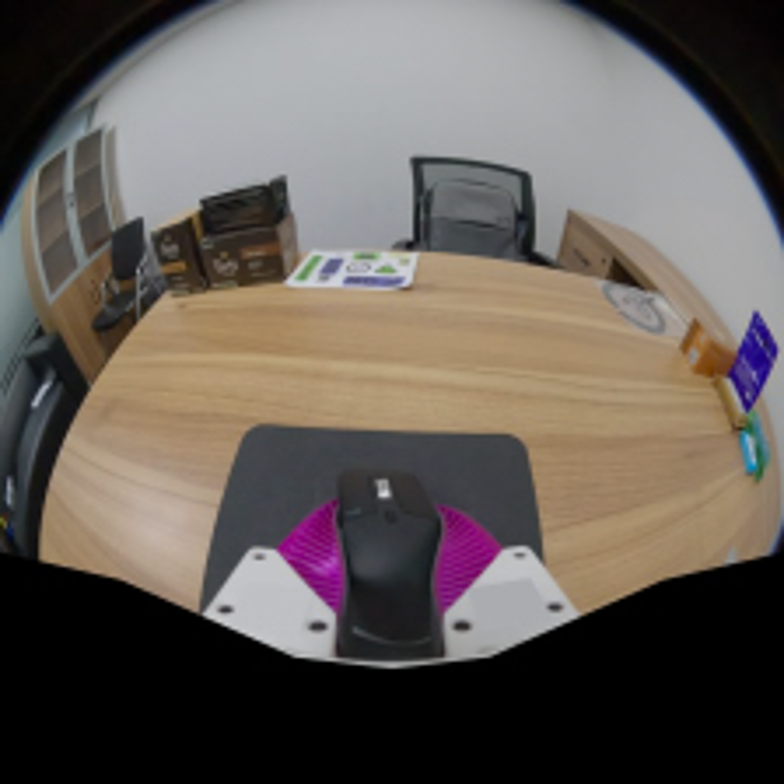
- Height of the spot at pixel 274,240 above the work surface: 7.8 centimeters
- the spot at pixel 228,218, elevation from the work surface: 12.7 centimeters
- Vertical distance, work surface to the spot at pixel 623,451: 0.0 centimeters
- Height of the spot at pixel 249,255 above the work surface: 5.8 centimeters
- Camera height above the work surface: 22.8 centimeters
